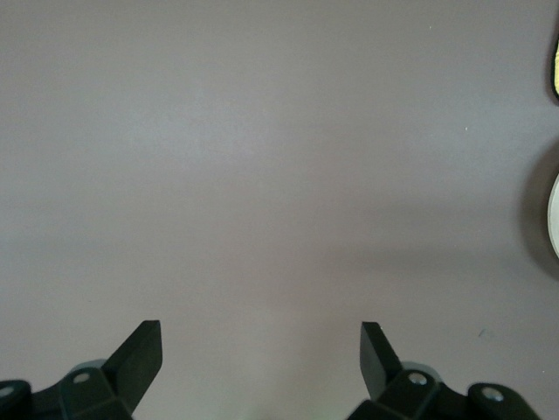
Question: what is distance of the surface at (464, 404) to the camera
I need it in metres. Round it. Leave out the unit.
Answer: 0.10

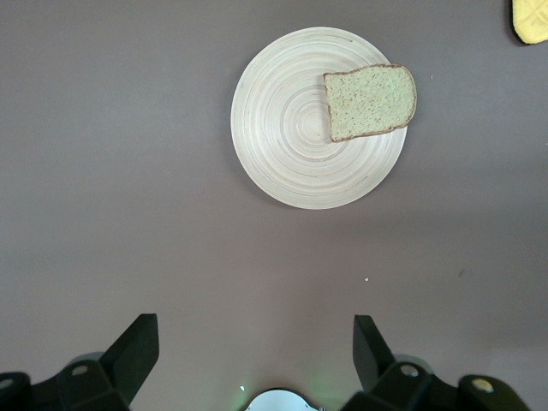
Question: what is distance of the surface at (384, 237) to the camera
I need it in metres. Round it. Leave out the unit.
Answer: 0.64

